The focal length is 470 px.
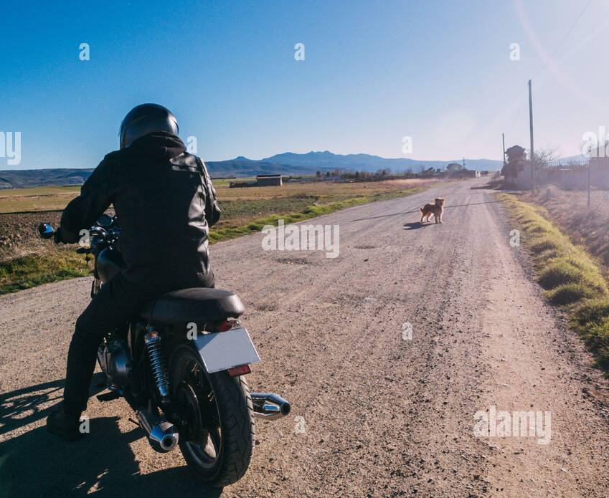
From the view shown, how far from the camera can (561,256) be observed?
10.1m

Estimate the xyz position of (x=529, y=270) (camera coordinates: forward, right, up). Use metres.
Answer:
(9.60, 4.56, -0.45)

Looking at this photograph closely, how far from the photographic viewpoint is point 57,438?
3458 millimetres

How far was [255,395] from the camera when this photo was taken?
3058 mm

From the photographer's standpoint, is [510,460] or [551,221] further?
[551,221]

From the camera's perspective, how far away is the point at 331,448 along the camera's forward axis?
3264 mm

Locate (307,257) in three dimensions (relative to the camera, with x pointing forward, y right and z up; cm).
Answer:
(1104, 6, -22)

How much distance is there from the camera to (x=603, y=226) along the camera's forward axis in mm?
14128

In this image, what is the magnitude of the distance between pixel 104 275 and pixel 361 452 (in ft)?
7.55

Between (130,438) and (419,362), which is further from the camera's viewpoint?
(419,362)

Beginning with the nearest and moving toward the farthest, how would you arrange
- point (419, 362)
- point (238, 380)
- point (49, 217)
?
1. point (238, 380)
2. point (419, 362)
3. point (49, 217)

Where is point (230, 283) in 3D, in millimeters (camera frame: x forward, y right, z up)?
(8406, -1321, -626)

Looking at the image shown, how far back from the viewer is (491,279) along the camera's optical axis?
8.78 metres

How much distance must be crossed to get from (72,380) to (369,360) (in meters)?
2.86

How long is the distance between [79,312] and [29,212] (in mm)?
30186

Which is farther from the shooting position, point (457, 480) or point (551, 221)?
point (551, 221)

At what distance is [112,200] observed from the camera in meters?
2.98

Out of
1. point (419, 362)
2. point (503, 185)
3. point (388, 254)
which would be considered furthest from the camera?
point (503, 185)

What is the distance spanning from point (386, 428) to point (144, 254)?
85.8 inches

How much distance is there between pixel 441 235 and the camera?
590 inches

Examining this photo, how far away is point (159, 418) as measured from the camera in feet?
10.0

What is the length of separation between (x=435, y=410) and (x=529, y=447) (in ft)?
2.45

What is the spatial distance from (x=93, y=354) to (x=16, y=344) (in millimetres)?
2887
